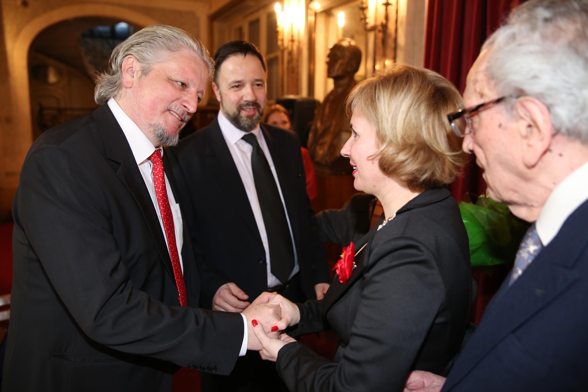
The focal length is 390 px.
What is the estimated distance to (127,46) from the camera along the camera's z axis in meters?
1.49

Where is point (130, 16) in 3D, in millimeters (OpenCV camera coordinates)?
(-3769, -4143, 8953)

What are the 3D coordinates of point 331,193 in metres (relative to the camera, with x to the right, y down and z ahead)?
(0.39, -0.03, 4.08)

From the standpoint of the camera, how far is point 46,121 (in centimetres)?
1467

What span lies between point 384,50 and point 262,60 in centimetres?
221

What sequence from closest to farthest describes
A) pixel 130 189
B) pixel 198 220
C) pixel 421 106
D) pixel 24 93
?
pixel 421 106 < pixel 130 189 < pixel 198 220 < pixel 24 93

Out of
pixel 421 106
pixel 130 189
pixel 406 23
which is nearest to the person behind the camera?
pixel 421 106

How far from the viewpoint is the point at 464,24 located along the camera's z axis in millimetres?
2746

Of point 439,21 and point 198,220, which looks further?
point 439,21

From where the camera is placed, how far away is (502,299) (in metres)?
0.85

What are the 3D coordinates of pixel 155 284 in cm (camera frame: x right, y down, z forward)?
(-48, 31, 134)

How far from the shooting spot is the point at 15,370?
1233 millimetres

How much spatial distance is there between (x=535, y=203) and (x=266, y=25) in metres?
7.65

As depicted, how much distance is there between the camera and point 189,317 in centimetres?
126

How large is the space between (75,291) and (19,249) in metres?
0.33

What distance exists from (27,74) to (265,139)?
857 centimetres

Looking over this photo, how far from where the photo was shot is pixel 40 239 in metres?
1.11

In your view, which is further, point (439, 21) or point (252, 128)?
point (439, 21)

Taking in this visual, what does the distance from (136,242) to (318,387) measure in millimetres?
717

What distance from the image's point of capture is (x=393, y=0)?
156 inches

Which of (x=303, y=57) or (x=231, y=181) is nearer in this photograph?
(x=231, y=181)

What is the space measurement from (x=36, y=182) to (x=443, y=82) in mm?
1204

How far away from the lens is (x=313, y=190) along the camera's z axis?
11.8ft
